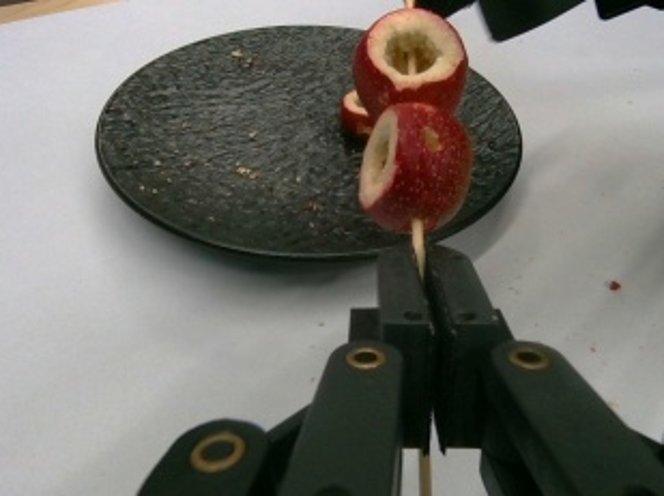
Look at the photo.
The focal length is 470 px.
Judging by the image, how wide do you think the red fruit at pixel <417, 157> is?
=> 27 mm
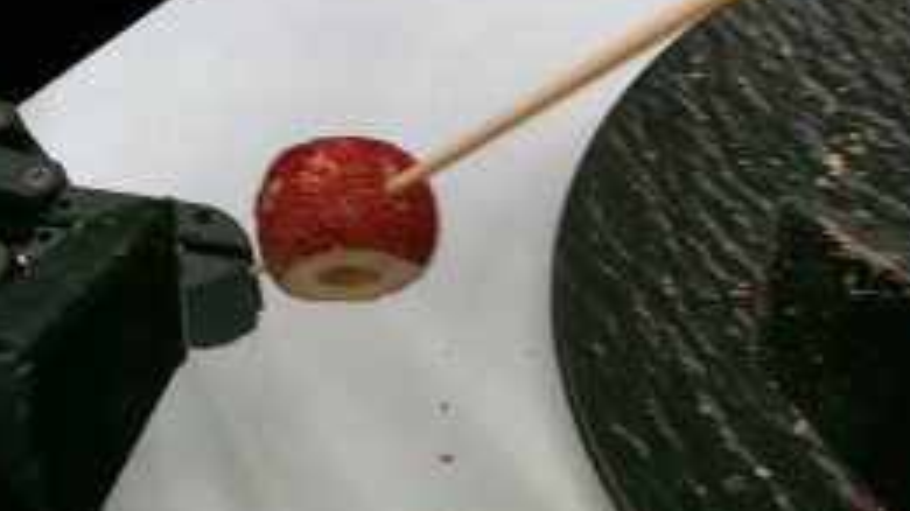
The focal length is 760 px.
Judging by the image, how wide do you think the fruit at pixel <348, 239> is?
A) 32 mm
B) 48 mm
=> A
